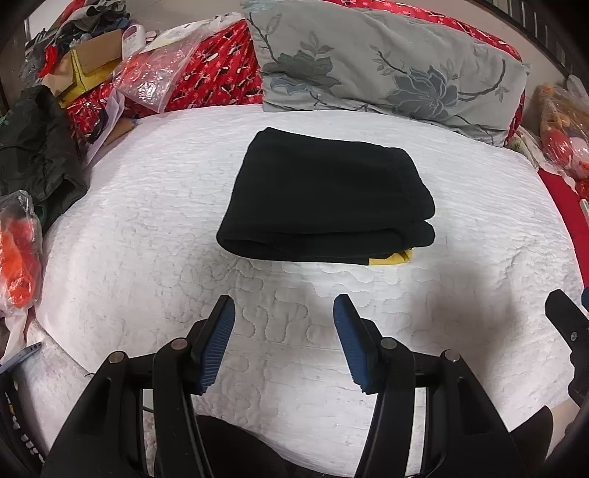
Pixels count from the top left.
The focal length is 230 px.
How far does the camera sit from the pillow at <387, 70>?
It's 310 millimetres away.
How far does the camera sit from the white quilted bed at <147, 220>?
It's 252 millimetres away.
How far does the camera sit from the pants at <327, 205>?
It's 184 millimetres away.
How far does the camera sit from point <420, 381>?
It's 60 millimetres away.
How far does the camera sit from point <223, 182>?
It's 279 millimetres away.
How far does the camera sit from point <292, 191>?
It's 195 millimetres away.
